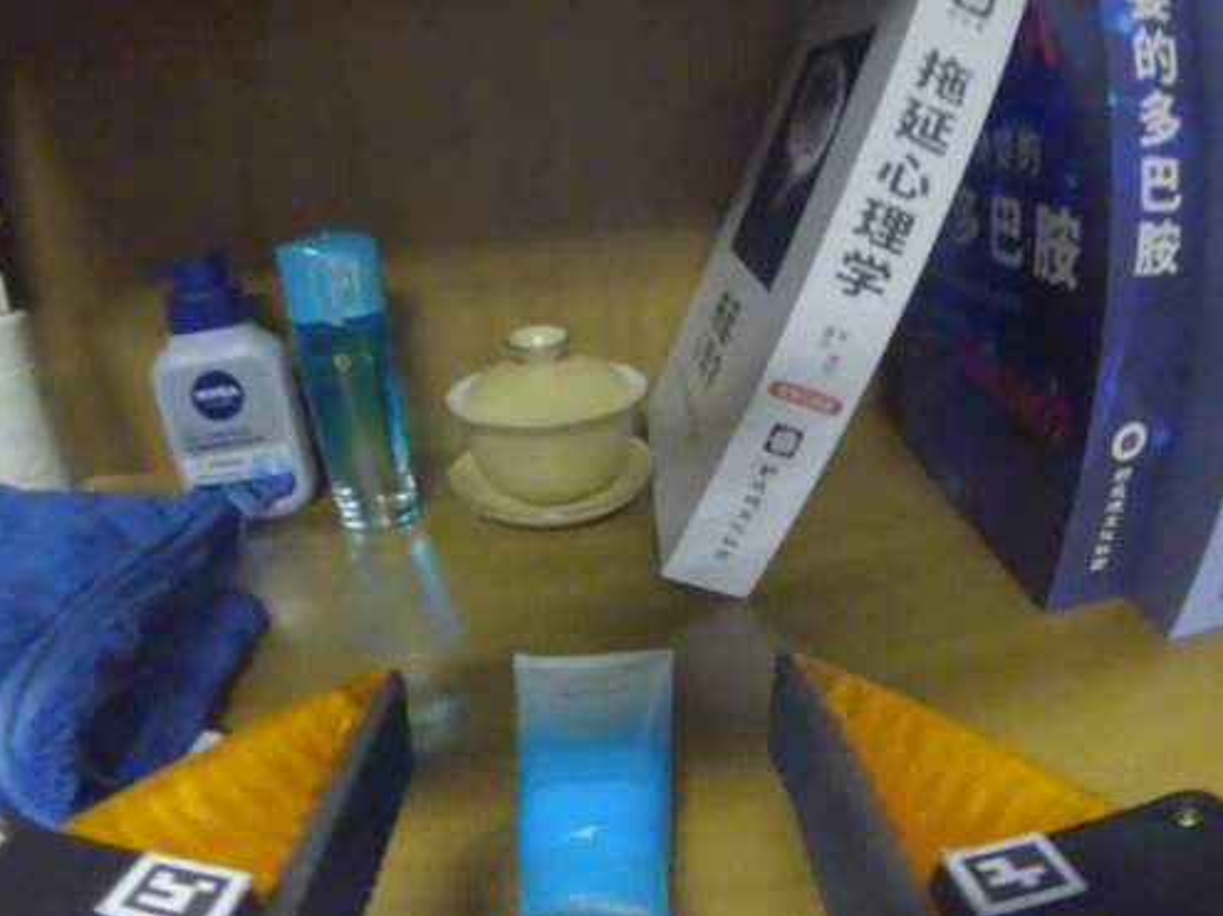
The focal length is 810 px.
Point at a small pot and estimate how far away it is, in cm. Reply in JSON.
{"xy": [540, 407], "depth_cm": 30.6}
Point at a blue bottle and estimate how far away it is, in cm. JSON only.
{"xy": [332, 266], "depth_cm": 29.2}
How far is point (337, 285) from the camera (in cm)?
29.4
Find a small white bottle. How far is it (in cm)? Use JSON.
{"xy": [224, 377], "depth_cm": 31.9}
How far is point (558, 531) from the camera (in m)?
0.328
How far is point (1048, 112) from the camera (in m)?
0.203
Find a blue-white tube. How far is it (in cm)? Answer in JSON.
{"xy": [607, 790], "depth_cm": 15.5}
